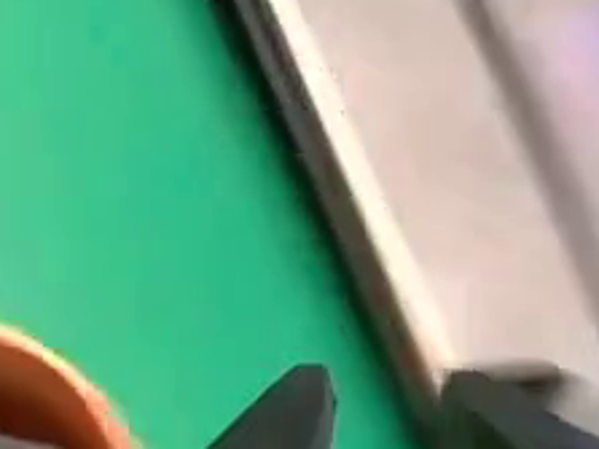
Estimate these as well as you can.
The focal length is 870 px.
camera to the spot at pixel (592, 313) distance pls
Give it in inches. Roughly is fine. ~80 inches
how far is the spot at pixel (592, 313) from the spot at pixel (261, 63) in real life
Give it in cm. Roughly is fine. ~177 centimetres
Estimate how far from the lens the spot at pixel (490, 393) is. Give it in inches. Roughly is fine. ~4 inches
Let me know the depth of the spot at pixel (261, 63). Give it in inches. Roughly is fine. ~17 inches
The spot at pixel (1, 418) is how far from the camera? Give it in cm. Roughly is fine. ~22 centimetres
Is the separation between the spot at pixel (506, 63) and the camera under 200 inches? yes
